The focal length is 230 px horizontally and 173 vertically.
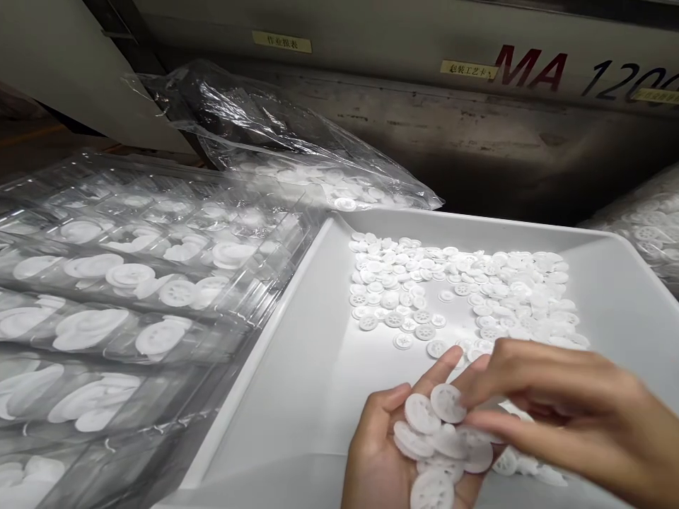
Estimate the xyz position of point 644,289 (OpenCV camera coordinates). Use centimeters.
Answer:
(40.6, 6.4, 21.8)

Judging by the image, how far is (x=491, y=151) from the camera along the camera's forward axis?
35.0 centimetres

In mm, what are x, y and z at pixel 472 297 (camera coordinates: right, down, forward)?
(209, 92, 322)

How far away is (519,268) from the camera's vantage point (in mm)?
332

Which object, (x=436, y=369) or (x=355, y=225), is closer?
(x=436, y=369)

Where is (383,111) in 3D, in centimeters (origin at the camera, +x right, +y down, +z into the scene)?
(7.1, -30.2, 35.4)

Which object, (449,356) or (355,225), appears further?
(355,225)

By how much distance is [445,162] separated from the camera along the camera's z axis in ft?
1.355

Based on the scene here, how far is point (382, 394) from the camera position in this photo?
151 millimetres

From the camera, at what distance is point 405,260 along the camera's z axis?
37.8cm

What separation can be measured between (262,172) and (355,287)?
260 mm

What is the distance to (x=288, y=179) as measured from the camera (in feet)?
1.163

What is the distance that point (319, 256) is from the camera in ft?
1.096

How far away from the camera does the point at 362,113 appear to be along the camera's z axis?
1.206ft

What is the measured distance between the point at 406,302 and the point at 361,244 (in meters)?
0.146

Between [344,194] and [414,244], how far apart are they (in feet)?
0.529

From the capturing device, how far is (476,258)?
362 millimetres

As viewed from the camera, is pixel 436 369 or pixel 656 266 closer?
pixel 436 369

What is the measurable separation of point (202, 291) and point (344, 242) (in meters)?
0.210

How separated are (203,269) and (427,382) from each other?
9.46 inches

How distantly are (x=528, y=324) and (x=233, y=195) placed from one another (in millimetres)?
471
